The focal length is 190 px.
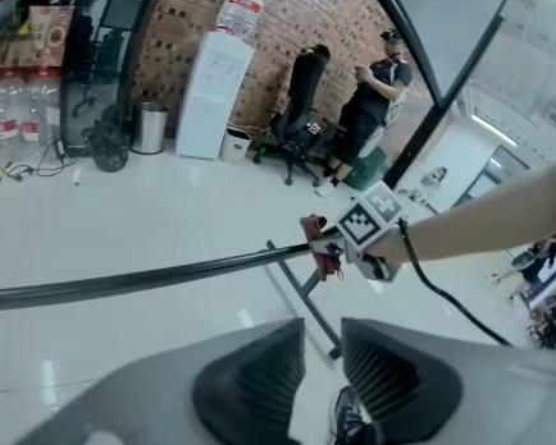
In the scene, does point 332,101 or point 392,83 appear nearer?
point 392,83

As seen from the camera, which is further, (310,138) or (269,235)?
(310,138)

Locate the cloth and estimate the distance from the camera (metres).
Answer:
(315, 233), 0.401 metres

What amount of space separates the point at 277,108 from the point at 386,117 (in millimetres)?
978

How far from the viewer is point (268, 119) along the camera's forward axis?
172.4cm

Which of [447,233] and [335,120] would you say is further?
[335,120]

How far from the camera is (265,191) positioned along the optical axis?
4.447 ft

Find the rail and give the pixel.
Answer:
(87, 284)

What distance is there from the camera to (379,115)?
130.1 cm

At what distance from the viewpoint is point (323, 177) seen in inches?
74.45

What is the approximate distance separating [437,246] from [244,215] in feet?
3.117

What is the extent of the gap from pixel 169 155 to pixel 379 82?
1547 millimetres

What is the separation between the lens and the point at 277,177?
1618 millimetres

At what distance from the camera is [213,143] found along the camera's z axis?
130.0 cm

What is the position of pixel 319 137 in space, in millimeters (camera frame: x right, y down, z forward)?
(312, -678, 1432)

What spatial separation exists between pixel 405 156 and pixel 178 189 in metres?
1.043

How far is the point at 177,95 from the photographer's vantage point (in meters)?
1.248

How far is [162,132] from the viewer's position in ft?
3.776

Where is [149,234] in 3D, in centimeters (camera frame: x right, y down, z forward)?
(-52.0, 4.6, 73.5)
